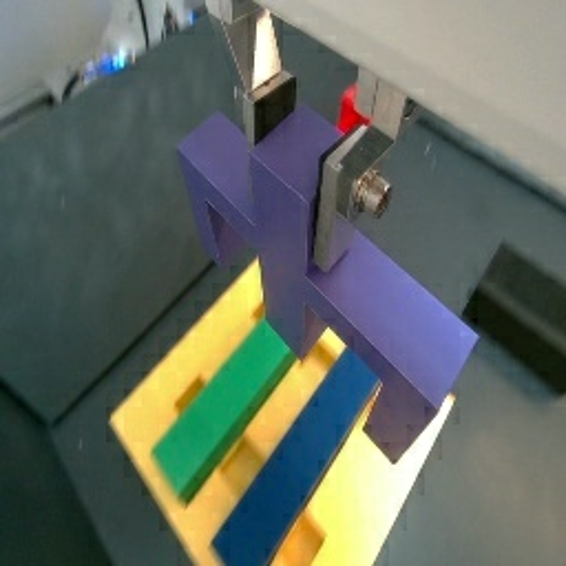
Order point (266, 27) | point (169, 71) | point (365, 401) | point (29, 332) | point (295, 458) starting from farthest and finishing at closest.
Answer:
point (169, 71)
point (29, 332)
point (365, 401)
point (295, 458)
point (266, 27)

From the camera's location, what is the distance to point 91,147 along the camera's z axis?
380mm

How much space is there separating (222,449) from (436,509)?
0.21 meters

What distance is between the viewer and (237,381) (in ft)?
1.01

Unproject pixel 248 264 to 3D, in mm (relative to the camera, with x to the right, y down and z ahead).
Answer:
(-37, -22, 471)

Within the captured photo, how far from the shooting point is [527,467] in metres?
0.35

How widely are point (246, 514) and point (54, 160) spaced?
0.33 meters

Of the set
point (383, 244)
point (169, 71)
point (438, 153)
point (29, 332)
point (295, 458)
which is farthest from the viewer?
point (438, 153)

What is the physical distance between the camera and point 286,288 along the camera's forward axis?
0.17 m

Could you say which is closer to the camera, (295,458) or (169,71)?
(295,458)

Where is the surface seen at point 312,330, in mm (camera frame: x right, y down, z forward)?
(20, 18, 189)

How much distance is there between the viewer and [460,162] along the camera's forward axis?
0.56 meters

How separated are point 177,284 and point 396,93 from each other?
1.252ft

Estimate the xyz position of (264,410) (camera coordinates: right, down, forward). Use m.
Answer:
(-0.011, 0.087, 0.323)

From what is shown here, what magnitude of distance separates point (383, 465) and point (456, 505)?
3.85 inches

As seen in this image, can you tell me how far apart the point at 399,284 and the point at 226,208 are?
0.286 feet

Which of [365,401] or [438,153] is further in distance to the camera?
[438,153]

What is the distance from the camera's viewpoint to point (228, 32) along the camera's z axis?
114mm

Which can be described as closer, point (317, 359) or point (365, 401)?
point (365, 401)

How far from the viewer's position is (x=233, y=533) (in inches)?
9.98

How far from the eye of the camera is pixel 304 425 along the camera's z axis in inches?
11.39

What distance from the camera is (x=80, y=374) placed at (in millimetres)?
382

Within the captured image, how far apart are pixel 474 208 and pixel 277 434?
0.40 m
